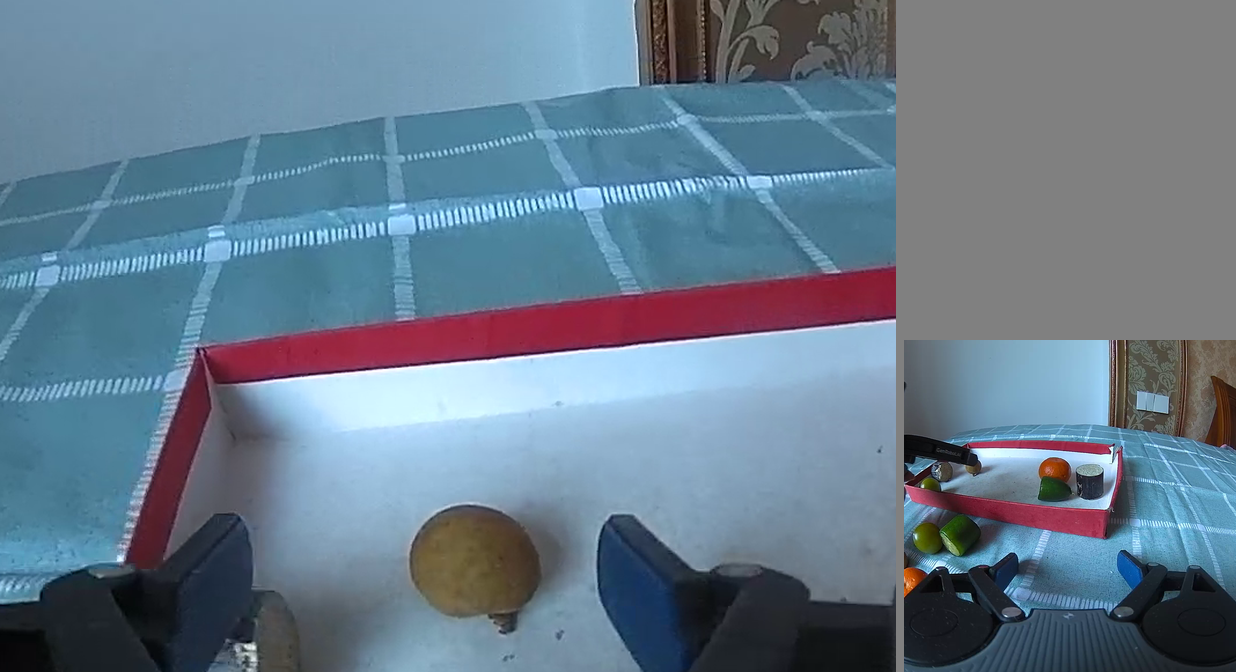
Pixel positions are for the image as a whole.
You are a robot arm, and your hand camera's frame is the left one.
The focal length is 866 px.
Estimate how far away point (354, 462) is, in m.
0.26
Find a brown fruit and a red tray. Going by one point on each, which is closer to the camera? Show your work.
Brown fruit: pixel (475, 558), depth ~ 19.2 cm
Red tray: pixel (625, 318), depth ~ 26.5 cm
Depths: 19.2 < 26.5
Answer: brown fruit
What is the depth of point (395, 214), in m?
0.42
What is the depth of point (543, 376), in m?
0.27
